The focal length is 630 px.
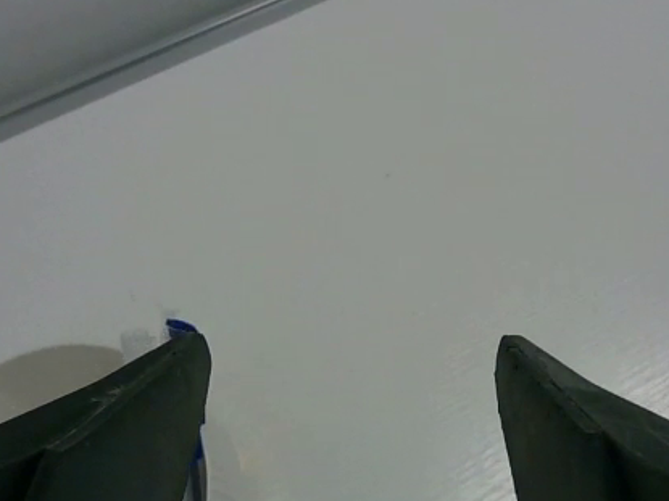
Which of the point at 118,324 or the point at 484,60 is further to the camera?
the point at 484,60

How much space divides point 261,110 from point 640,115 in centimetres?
27.7

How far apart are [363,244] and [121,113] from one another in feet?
0.744

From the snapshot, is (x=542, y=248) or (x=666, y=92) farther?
(x=666, y=92)

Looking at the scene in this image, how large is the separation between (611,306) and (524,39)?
0.231 m

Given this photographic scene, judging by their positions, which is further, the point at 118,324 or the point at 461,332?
the point at 118,324

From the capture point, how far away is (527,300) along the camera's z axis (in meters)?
0.382

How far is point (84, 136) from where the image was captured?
1.625 feet

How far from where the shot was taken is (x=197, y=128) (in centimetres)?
48.5

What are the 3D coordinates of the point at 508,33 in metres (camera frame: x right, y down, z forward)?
(0.137, -0.171, 0.494)

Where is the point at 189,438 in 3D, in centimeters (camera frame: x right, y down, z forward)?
(-3.1, 4.1, 13.6)

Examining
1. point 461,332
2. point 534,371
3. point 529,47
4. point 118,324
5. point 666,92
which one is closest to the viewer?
point 534,371

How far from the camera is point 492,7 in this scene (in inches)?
20.09

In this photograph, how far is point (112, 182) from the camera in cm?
46.9

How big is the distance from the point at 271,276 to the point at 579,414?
1.095 ft

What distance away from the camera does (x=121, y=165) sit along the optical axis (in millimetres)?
477

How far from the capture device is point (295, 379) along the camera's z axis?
377mm

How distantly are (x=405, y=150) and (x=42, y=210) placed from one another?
0.264 m

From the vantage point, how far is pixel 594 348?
14.24 inches

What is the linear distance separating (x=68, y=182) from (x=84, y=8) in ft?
0.522

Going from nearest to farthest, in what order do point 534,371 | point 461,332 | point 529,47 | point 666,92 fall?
point 534,371
point 461,332
point 666,92
point 529,47

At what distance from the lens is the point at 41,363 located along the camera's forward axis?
30.7 cm

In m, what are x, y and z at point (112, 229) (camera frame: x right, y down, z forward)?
(-0.154, -0.014, 0.449)
